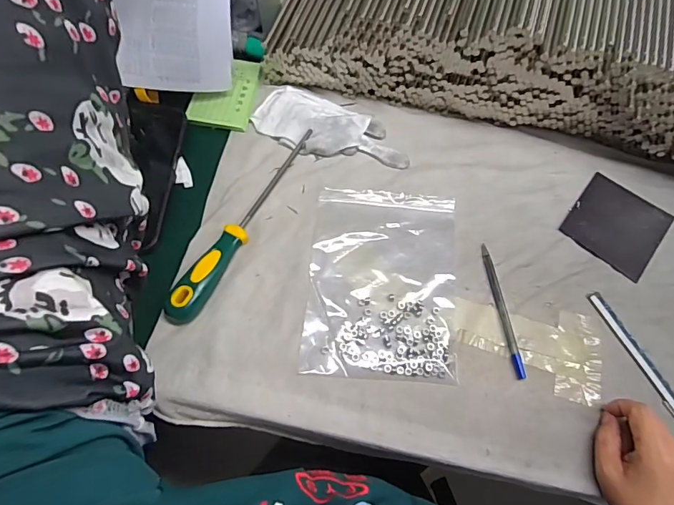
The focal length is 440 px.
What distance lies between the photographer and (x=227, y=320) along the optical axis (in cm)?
42.7

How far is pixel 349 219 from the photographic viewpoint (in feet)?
1.550

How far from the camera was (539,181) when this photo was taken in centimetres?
48.6

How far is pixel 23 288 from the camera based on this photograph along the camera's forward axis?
0.158m

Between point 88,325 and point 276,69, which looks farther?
point 276,69

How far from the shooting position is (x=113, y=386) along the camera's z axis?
0.167 m

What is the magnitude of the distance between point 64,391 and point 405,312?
12.60 inches

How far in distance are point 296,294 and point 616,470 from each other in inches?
12.61

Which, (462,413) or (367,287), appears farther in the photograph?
(367,287)

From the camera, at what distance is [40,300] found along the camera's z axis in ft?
0.523

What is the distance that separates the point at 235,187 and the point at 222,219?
0.136 feet

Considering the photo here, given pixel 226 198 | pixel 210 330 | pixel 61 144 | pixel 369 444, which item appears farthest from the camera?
pixel 226 198

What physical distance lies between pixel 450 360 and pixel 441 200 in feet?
0.576

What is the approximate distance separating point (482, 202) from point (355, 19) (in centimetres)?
23.2

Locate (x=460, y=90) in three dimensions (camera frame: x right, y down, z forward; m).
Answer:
(0.140, -0.182, 0.494)

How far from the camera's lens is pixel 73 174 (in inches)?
7.18

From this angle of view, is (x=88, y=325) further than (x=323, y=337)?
No

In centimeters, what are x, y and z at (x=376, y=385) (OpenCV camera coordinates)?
(3.8, 12.4, 39.9)

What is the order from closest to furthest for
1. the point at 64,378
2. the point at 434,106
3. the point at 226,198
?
the point at 64,378 < the point at 226,198 < the point at 434,106

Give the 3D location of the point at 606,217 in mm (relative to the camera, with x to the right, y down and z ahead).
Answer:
(300, -39, 468)

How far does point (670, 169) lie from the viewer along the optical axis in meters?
0.490

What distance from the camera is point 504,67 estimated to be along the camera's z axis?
465 mm

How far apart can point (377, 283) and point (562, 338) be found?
19.3 centimetres
